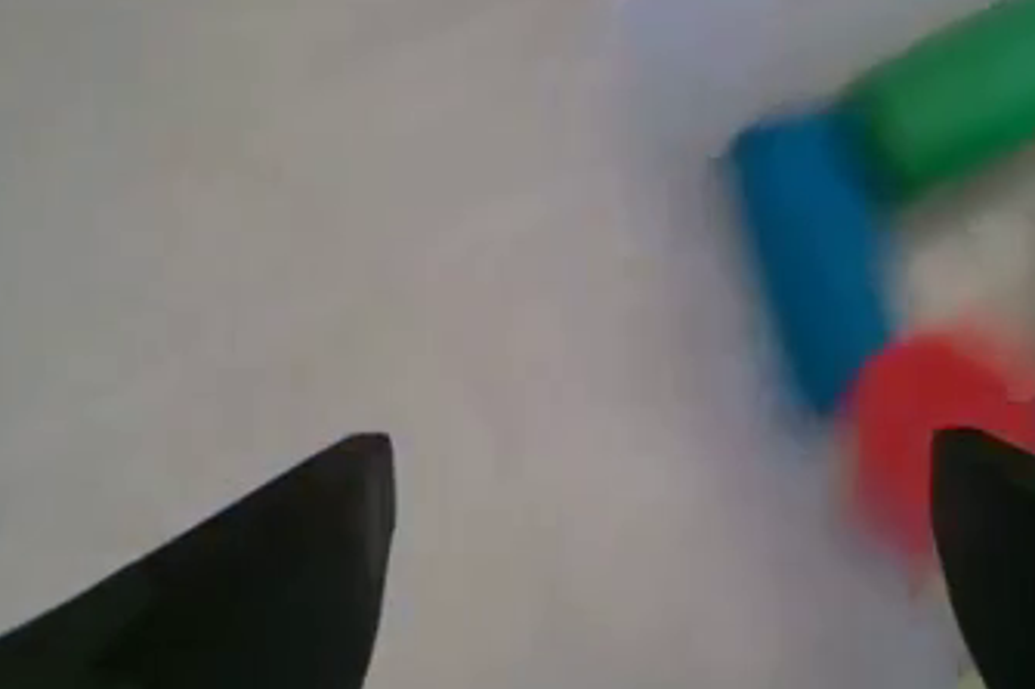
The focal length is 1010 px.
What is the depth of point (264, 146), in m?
0.29
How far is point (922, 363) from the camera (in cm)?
15.7
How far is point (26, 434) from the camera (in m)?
0.28
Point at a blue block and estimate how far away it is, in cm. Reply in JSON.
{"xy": [820, 239], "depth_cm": 20.0}
